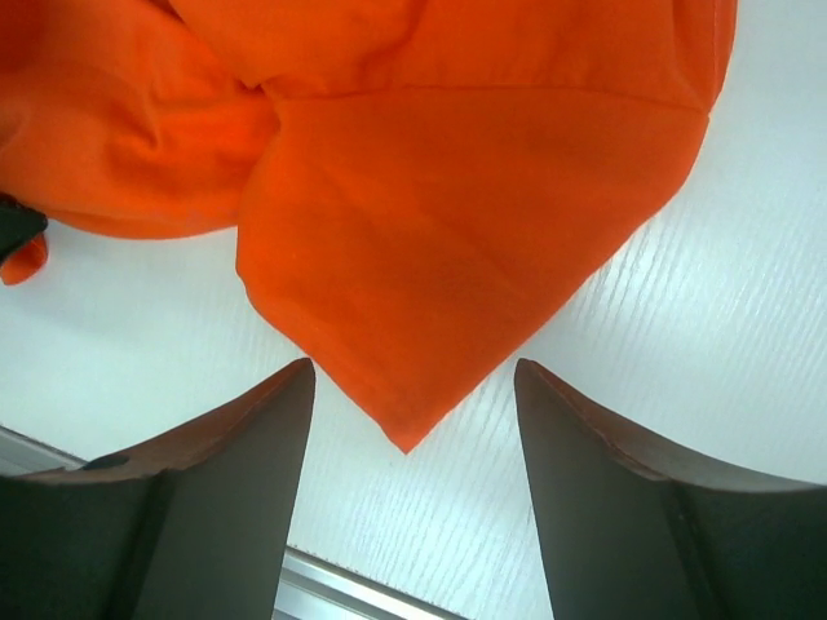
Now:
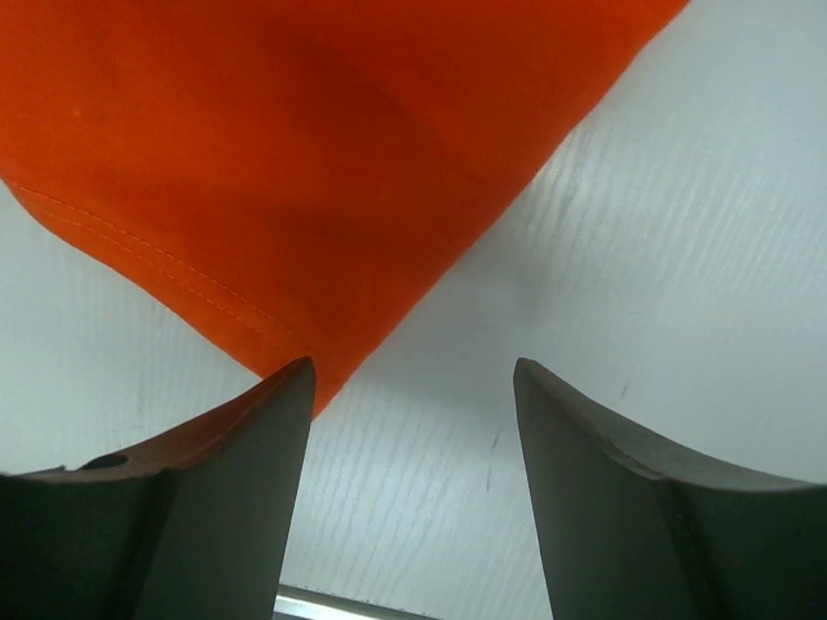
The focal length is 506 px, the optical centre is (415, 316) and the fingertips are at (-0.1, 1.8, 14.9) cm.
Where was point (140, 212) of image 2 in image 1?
[312, 312]
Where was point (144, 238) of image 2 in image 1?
[316, 325]
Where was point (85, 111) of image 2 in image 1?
[298, 255]
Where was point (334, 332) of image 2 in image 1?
[425, 393]
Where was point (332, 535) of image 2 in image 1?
[410, 545]
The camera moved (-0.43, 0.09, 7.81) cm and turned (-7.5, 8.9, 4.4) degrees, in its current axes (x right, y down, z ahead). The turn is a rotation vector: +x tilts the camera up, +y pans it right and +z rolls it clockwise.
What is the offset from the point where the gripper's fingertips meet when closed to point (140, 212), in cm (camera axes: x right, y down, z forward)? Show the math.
Match in image 1: (312, 312)
Lens distortion: small
With the camera's turn undone = (312, 312) rotated by (7.5, -8.9, -4.4) degrees = (223, 255)
Parallax in x = 223 − 140 = 83 px
Pixels from centre = 223 − 415 = -192 px
Depth = (focal length × move right − pixels from centre × move ahead) ÷ parallax = (506 × (-0.43) − (-192) × 7.81) ÷ 83 = (-217.58 − (-1499.52)) ÷ 83 = 1281.94 ÷ 83 = 15.4 cm
Right of the camera = (x − centre x) × depth ÷ focal length = (140 − 415) × 15.4 ÷ 506 = -8.4 cm
Down from the camera = (y − centre y) × depth ÷ focal length = (212 − 316) × 15.4 ÷ 506 = -3.2 cm
Offset = (right, down, depth) − fingertips = (-8.4, -3.2, 15.4) − (-0.1, 1.8, 14.9) = (-8.3, -5.0, 0.5) cm
Between the fingers? no
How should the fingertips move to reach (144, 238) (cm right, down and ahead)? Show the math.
Match in image 1: (316, 325)
Lens distortion: small
With the camera's turn undone = (316, 325) rotated by (7.5, -8.9, -4.4) degrees = (229, 268)
Parallax in x = 229 − 144 = 85 px
Pixels from centre = 229 − 415 = -186 px
Depth = (focal length × move right − pixels from centre × move ahead) ÷ parallax = (506 × (-0.43) − (-186) × 7.81) ÷ 85 = (-217.58 − (-1452.66)) ÷ 85 = 1235.08 ÷ 85 = 14.5 cm
Right of the camera = (x − centre x) × depth ÷ focal length = (144 − 415) × 14.5 ÷ 506 = -7.8 cm
Down from the camera = (y − centre y) × depth ÷ focal length = (238 − 316) × 14.5 ÷ 506 = -2.2 cm
Offset = (right, down, depth) − fingertips = (-7.8, -2.2, 14.5) − (-0.1, 1.8, 14.9) = (-7.7, -4.0, -0.4) cm
Between the fingers? no
